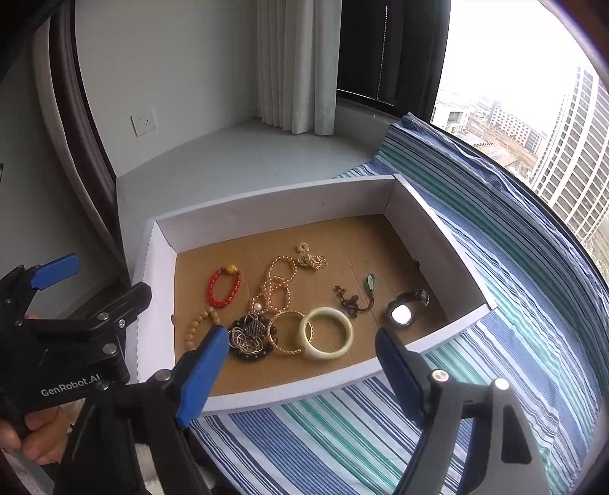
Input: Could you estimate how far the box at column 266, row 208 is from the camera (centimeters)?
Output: About 39.9 centimeters from the camera.
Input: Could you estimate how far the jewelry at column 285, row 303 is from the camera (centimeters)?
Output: About 36.2 centimeters from the camera.
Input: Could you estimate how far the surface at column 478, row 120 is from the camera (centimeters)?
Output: About 45.9 centimeters from the camera.
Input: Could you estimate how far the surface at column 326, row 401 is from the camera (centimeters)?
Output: About 27.5 centimeters from the camera.
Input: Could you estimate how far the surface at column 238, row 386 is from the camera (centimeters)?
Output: About 28.1 centimeters from the camera.
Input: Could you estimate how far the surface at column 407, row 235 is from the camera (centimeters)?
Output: About 41.9 centimeters from the camera.
